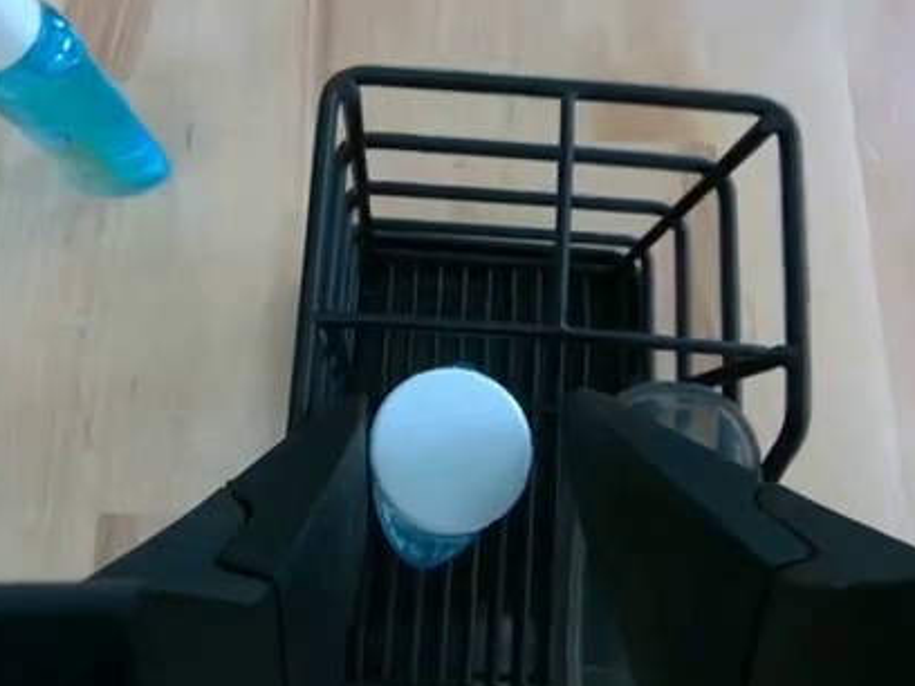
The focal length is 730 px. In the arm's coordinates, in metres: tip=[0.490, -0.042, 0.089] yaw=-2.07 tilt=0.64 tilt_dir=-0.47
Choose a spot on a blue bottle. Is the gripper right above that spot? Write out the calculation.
Blue bottle: at (451, 460)
Where the gripper would land: (484, 428)
Error right in the picture ≈ -0.005 m
Error up in the picture ≈ -0.006 m
Picture right, in the arm's axes = (cos(yaw), sin(yaw)) = (cos(-2.07), sin(-2.07)) = (-0.479, -0.878)
Picture up, in the arm's axes = (-sin(yaw), cos(yaw)) = (0.878, -0.479)
Move = error right * picture right + error up * picture up = -0.005 * (-0.479, -0.878) + (-0.006) * (0.878, -0.479) = (-0.003, 0.007) m
New position = tip + move = (0.490, -0.042) + (-0.003, 0.007) = (0.487, -0.035) m
Distance to move = sqrt((-0.003)^2 + 0.007^2) = 0.008 m
Lined up (within 0.02 m)? 0.008 < 0.02, so yes
